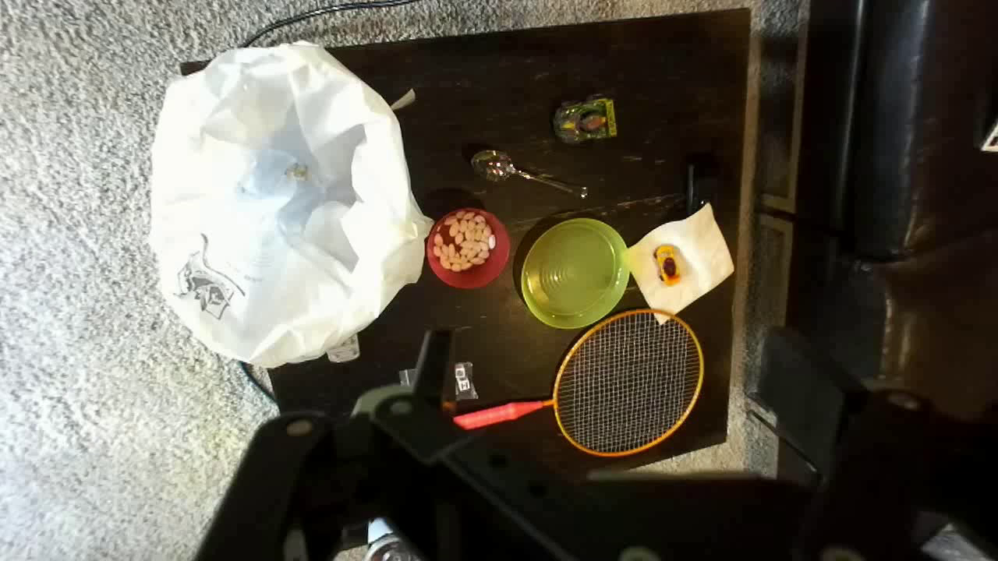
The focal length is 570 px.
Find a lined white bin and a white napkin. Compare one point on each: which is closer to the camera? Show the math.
Lined white bin: at (288, 211), depth ≈ 58.2 cm
White napkin: at (702, 241), depth ≈ 95.5 cm
Comparison: 58.2 < 95.5
Closer: lined white bin
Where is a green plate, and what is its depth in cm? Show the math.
Pixel: (575, 272)
Opposite edges: (574, 218), (574, 329)
Size in pixels = 329 − 218 = 111 px
Physical size ≈ 18.4 cm
Distance from the camera = focal length × physical size ÷ size in pixels = 570 × 18.4 ÷ 111 = 94.5 cm
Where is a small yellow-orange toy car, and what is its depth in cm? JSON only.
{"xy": [667, 265], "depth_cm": 95.6}
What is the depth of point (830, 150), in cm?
110.3
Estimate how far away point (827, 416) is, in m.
0.128
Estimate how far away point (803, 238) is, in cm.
121.4
